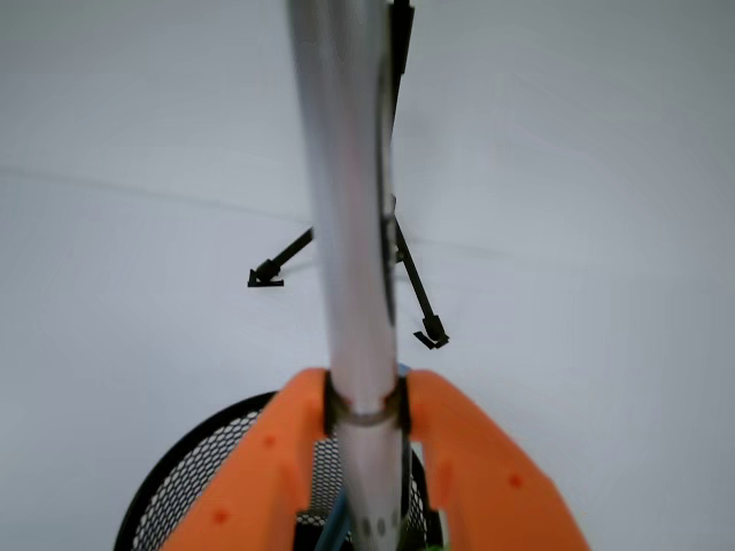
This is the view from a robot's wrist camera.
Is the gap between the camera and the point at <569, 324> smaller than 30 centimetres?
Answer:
No.
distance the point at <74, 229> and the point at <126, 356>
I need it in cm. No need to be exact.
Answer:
20 centimetres.
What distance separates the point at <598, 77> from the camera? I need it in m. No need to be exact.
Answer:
0.36 metres.
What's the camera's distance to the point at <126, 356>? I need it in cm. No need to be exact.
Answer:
28 centimetres.
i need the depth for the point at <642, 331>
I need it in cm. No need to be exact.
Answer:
37 centimetres.
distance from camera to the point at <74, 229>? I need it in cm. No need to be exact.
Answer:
39 centimetres.
